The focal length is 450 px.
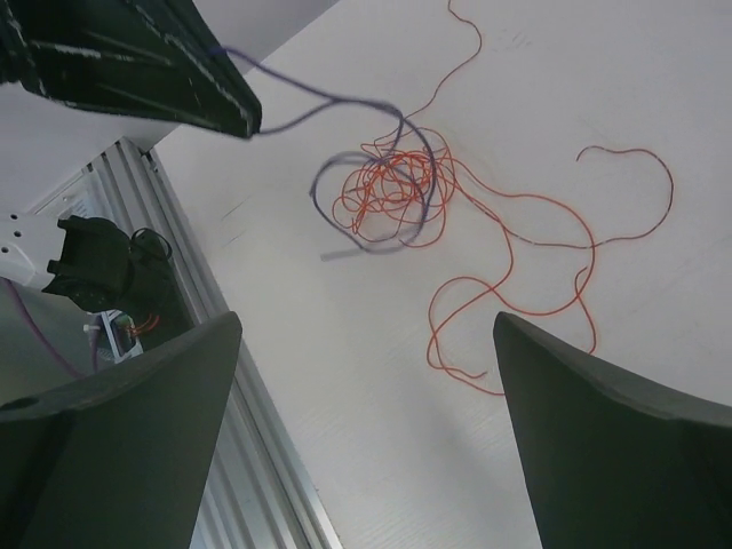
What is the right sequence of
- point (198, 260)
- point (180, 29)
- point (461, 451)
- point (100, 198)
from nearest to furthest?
1. point (180, 29)
2. point (461, 451)
3. point (198, 260)
4. point (100, 198)

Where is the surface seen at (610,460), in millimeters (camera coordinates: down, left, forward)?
(34, -43, 80)

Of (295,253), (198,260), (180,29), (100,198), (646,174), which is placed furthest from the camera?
(100,198)

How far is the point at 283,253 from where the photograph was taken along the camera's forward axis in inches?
21.34

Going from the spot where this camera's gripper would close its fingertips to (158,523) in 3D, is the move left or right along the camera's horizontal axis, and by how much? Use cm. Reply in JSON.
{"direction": "left", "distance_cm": 4.4}

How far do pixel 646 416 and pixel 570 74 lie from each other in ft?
1.764

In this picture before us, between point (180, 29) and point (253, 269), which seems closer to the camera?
point (180, 29)

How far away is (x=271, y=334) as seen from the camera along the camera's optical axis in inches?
20.02

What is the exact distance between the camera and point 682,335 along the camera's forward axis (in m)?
0.387

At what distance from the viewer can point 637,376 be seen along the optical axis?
9.5 centimetres

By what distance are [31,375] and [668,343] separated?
0.758 m

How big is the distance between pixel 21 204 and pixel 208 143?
1.153ft

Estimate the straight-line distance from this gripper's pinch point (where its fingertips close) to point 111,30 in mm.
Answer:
138

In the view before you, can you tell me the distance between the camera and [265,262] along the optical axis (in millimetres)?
545

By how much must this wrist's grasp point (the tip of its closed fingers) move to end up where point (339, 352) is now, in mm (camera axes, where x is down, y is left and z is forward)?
(66, 33, 326)

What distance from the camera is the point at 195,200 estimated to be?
2.028 feet

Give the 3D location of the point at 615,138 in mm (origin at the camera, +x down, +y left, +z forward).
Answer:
(-141, -256, 466)

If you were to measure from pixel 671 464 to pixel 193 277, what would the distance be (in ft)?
1.891

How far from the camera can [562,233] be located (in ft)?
1.476

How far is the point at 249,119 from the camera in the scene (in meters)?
0.176

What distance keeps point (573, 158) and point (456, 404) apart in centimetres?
28.4

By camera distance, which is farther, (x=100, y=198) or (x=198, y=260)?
(x=100, y=198)

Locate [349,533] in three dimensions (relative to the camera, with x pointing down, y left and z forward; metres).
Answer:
(0.241, 0.020, 0.410)

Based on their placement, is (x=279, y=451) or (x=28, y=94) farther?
(x=28, y=94)

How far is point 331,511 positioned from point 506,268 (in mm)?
294

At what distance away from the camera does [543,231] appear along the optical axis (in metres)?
0.456

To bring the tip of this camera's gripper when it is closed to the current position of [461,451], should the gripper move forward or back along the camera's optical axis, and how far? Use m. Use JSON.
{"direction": "forward", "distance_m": 0.258}
